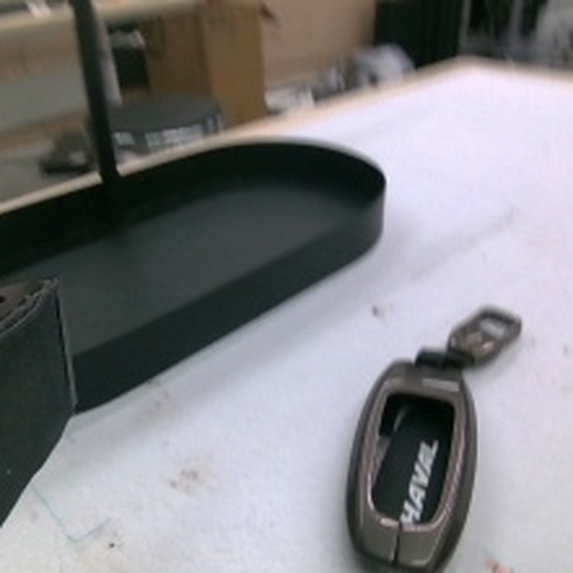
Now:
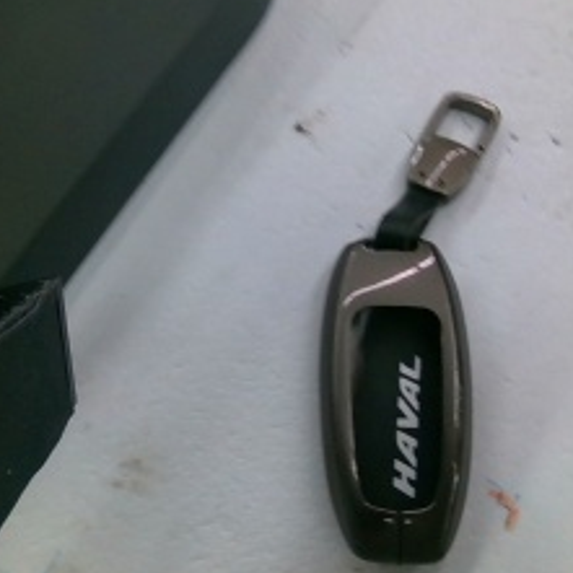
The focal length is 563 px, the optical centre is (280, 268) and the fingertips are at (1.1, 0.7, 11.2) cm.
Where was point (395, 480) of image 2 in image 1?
[402, 516]
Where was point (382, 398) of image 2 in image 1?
[402, 462]
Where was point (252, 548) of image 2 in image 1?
[267, 555]
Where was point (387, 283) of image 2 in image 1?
[418, 381]
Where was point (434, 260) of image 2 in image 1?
[458, 382]
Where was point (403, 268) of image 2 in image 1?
[433, 376]
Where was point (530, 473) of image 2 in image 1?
[526, 557]
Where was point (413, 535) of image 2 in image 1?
[409, 546]
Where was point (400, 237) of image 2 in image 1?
[434, 354]
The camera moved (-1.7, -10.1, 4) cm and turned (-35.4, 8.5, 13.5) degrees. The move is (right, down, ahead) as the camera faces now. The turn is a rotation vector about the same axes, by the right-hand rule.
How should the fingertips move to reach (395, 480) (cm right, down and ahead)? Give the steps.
In image 1: (402, 516)
Lens distortion: small
Without the rotation = (402, 516) rotated by (35.4, -8.5, -13.5) degrees = (321, 130)
Parallax in y = 130 - 480 = -350 px
Pixels from centre = 130 - 268 = -138 px
Depth = (focal length * move down - pixels from centre * move ahead) / parallax = (563 * (-10.1) - (-138) * 4) / (-350) = (-5686.3 - (-552)) / (-350) = -5134.3 / (-350) = 14.7 cm
Right of the camera = (x - centre x) * depth / focal length = (395 - 280) * 14.7 / 563 = 3.0 cm
Down from the camera = (y - centre y) * depth / focal length = (480 - 268) * 14.7 / 563 = 5.5 cm
Offset = (right, down, depth) - fingertips = (3.0, 5.5, 14.7) - (1.1, 0.7, 11.2) = (1.9, 4.8, 3.5) cm
Is that point where the fingertips would close? no
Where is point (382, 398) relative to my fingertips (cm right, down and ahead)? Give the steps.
In image 1: (402, 462)
Lens distortion: small
Without the rotation = (402, 462) rotated by (35.4, -8.5, -13.5) degrees = (314, 81)
Parallax in y = 81 - 398 = -317 px
Pixels from centre = 81 - 268 = -187 px
Depth = (focal length * move down - pixels from centre * move ahead) / parallax = (563 * (-10.1) - (-187) * 4) / (-317) = (-5686.3 - (-748)) / (-317) = -4938.3 / (-317) = 15.6 cm
Right of the camera = (x - centre x) * depth / focal length = (382 - 280) * 15.6 / 563 = 2.8 cm
Down from the camera = (y - centre y) * depth / focal length = (398 - 268) * 15.6 / 563 = 3.6 cm
Offset = (right, down, depth) - fingertips = (2.8, 3.6, 15.6) - (1.1, 0.7, 11.2) = (1.7, 2.9, 4.4) cm
Is that point where the fingertips would close? no
